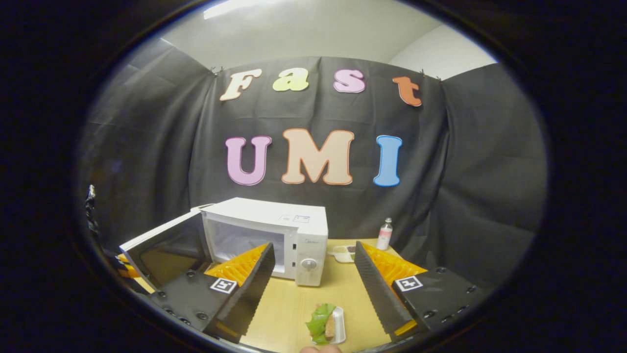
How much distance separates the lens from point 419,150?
0.778 metres

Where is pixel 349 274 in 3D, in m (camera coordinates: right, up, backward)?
(0.134, -0.418, -0.498)

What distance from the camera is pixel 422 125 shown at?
757 millimetres

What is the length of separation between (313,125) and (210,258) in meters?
0.850

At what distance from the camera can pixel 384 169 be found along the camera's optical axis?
2.640 ft

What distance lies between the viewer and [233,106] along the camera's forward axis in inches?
32.31

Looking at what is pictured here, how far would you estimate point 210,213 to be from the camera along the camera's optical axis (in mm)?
409

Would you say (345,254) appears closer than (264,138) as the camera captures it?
Yes

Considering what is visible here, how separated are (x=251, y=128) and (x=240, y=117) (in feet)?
0.433

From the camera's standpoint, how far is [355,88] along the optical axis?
787mm

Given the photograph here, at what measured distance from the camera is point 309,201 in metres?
0.825

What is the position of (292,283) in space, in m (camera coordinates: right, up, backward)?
(-0.078, -0.406, -0.432)

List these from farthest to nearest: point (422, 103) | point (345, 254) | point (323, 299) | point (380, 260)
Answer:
point (422, 103) → point (345, 254) → point (323, 299) → point (380, 260)

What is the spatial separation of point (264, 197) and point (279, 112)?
0.551 metres

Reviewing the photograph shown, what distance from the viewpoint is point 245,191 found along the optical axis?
2.709 ft

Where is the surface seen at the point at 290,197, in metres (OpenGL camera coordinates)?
(-0.130, -0.106, -0.826)

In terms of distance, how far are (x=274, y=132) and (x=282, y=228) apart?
24.22 inches

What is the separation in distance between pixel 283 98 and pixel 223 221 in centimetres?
79.8

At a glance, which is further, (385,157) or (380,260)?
(385,157)

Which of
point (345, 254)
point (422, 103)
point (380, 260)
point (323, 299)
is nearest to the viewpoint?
point (380, 260)

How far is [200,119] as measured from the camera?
2.731ft

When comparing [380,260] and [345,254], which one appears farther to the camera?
[345,254]

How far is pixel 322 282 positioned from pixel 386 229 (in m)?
0.426
